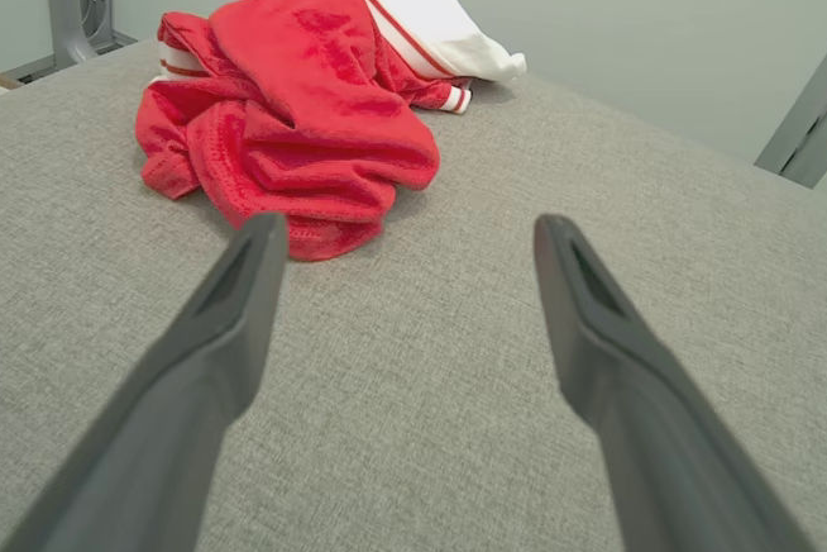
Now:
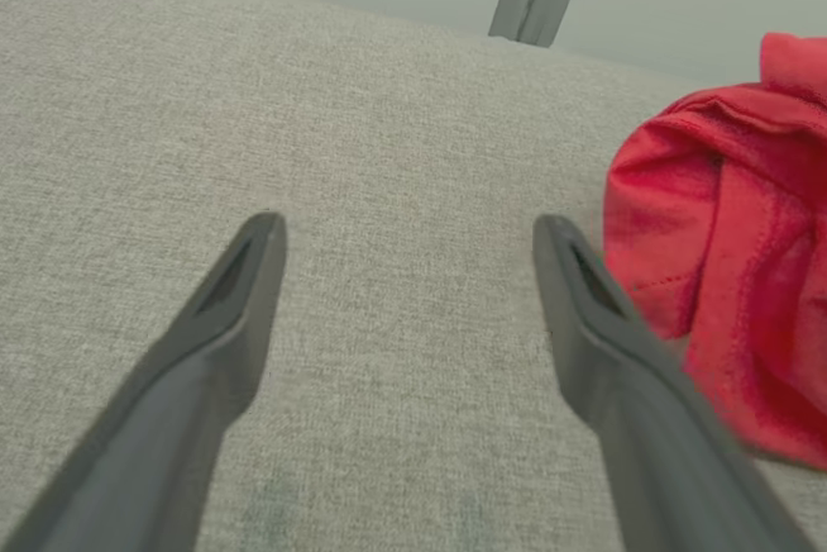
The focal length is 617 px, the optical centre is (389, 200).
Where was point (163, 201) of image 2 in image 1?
[590, 225]
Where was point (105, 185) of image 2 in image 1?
[555, 206]
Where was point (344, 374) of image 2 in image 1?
[717, 352]
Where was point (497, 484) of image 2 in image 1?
[818, 441]
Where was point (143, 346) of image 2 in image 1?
hidden
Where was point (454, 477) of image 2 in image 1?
[790, 428]
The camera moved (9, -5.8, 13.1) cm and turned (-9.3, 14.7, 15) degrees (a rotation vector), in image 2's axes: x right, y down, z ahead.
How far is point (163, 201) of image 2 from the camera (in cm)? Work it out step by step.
Same point in image 1: (590, 225)
Lens distortion: small
With the camera's turn undone = (590, 225) rotated by (9.3, -14.7, -15) degrees = (415, 95)
Disparity in x = 415 - 163 = 252 px
Pixels from centre = 415 - 389 = 26 px
Depth = (focal length * move right - pixels from centre * move ahead) / disparity = (617 * 9 - 26 * 13.1) / 252 = (5553 - 340.6) / 252 = 5212.4 / 252 = 20.7 cm
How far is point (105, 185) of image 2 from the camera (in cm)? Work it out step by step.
Same point in image 1: (555, 206)
Lens distortion: small
With the camera's turn undone = (555, 206) rotated by (9.3, -14.7, -15) degrees = (379, 85)
Disparity in x = 379 - 105 = 274 px
Pixels from centre = 379 - 389 = -10 px
Depth = (focal length * move right - pixels from centre * move ahead) / disparity = (617 * 9 - (-10) * 13.1) / 274 = (5553 - (-131)) / 274 = 5684 / 274 = 20.7 cm
